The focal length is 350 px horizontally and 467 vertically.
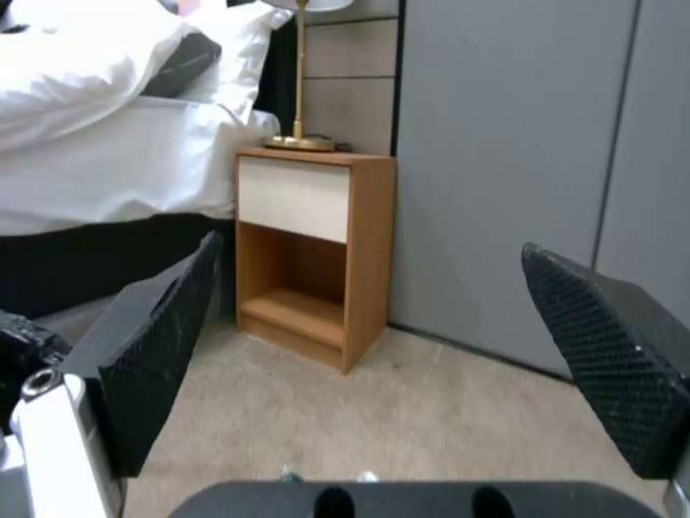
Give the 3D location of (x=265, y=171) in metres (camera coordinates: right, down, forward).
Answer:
(-0.206, -0.174, 0.920)

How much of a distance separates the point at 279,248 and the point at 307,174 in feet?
1.218

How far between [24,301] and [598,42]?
126.4cm

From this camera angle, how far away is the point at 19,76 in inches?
21.60

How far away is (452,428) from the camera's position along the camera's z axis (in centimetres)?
76.1

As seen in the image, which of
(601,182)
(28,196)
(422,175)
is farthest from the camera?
(422,175)

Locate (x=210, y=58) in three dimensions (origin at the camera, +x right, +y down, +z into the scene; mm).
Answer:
(-371, -421, 973)

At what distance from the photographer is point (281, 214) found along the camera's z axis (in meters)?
0.916

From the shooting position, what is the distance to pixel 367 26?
101.8 centimetres

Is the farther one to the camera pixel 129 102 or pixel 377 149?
pixel 377 149

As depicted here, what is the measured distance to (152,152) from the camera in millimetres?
772

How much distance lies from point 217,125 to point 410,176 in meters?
0.550

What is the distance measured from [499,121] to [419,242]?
0.332 meters

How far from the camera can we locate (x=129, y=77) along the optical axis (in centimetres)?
69.7

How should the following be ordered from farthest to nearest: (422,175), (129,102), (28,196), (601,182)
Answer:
(422,175)
(601,182)
(129,102)
(28,196)

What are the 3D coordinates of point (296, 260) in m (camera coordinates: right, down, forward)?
(-0.169, 0.000, 1.245)

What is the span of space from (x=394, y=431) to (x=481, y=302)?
43.5 centimetres

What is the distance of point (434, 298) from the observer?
1.079 meters

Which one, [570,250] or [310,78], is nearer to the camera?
[570,250]

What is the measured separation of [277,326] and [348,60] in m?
0.633

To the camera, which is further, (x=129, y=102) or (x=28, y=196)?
(x=129, y=102)

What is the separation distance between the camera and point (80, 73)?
0.619m

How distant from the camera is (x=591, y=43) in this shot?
807mm
